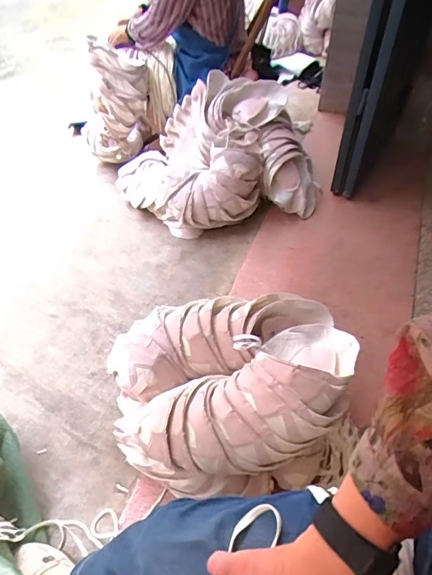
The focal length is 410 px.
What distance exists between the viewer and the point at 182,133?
55.01 inches

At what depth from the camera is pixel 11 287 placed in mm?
1338

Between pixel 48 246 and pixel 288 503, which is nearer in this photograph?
pixel 288 503

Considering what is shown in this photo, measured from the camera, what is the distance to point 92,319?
3.961ft

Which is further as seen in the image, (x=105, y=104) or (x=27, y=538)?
(x=105, y=104)

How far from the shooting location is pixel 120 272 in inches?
51.92

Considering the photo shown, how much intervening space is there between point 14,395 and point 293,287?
829 mm

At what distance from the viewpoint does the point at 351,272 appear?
4.236 ft

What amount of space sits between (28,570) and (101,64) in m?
1.511

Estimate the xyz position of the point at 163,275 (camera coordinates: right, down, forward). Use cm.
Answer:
(-16.9, -3.8, 130.6)

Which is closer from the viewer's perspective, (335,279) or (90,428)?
(90,428)

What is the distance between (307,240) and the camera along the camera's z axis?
1.399 meters

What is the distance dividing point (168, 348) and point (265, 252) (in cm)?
68.3

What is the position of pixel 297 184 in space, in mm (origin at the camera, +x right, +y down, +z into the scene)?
(278, -354, 1404)

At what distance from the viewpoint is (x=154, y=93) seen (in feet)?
5.311

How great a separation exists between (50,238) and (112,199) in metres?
0.296

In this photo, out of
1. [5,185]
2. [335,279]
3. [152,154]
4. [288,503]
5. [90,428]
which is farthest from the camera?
[5,185]

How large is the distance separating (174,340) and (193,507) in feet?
1.177

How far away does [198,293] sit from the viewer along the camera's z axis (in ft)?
4.109

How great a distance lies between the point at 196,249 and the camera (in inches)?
54.95

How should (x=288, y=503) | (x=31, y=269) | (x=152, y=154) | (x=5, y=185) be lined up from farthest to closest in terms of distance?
(x=5, y=185) → (x=152, y=154) → (x=31, y=269) → (x=288, y=503)

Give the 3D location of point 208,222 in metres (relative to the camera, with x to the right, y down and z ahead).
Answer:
(-0.027, -0.222, 1.389)

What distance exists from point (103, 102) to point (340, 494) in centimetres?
155.0
